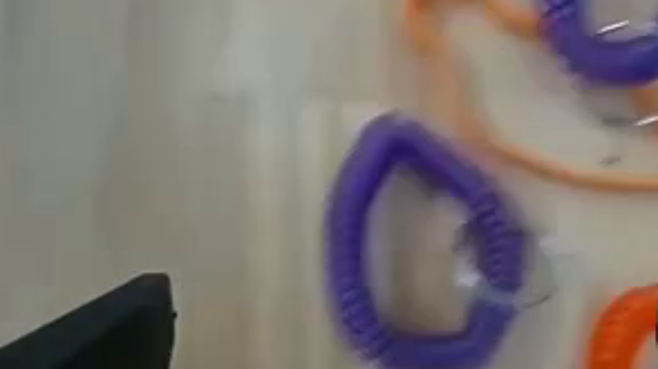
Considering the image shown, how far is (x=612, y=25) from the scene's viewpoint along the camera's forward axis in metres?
0.17

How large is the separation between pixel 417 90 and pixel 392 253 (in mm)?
38

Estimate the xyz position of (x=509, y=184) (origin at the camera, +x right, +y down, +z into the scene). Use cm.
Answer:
(4.1, 0.0, 16.4)

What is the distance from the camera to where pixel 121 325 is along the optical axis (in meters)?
0.09

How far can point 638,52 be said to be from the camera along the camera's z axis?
0.16 metres

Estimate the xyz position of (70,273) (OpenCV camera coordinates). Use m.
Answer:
(-0.052, 0.018, 0.147)

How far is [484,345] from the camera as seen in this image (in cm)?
15.1

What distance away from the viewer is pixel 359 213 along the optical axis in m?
0.15

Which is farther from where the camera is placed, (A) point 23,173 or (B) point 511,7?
(B) point 511,7

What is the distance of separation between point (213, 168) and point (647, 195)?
10.1 cm

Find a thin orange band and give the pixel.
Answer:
(536, 99)

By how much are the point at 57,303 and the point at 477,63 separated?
0.345 feet

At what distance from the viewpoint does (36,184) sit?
14.9 centimetres

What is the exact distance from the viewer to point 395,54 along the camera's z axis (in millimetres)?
165

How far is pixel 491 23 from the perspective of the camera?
0.17 meters

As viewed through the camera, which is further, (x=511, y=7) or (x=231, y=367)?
(x=511, y=7)

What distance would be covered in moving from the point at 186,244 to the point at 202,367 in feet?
0.08
